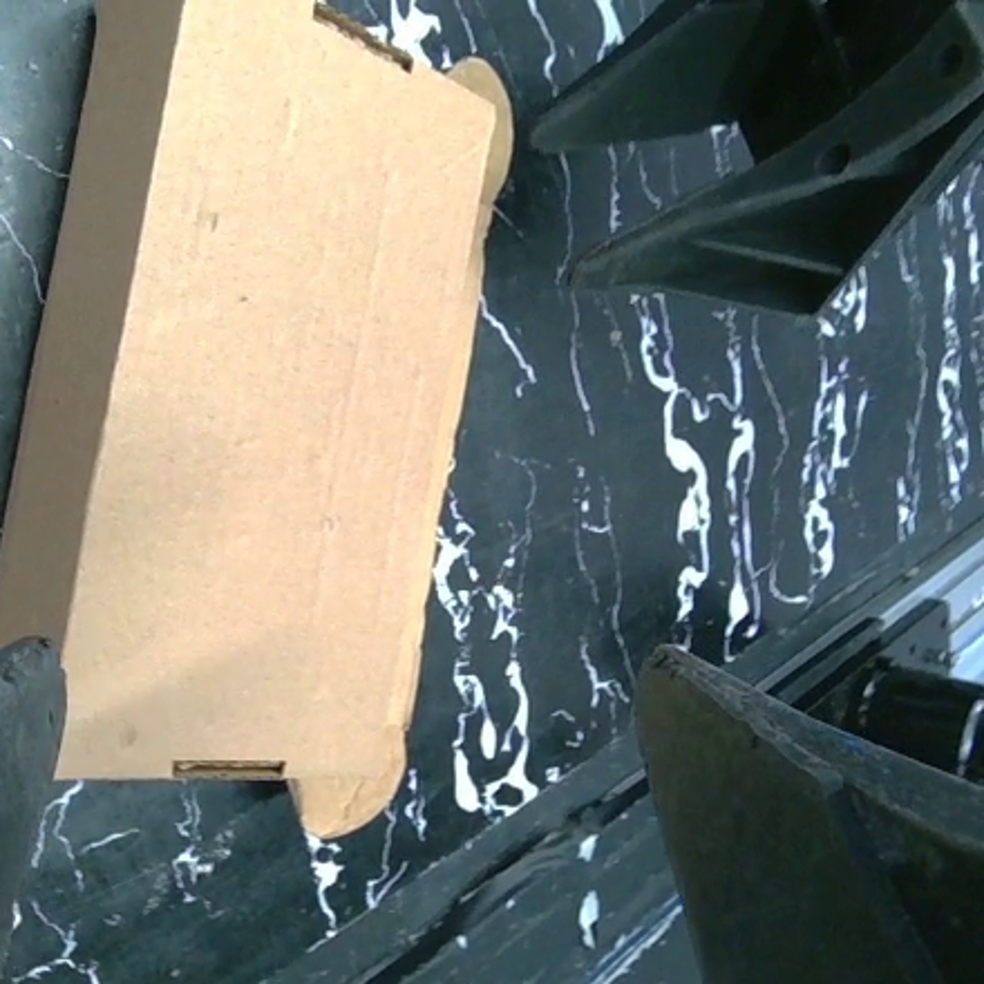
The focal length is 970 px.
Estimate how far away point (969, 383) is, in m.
0.580
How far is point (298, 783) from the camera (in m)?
0.282
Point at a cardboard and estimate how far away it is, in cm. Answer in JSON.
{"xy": [251, 358], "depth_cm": 21.9}
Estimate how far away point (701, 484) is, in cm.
42.1
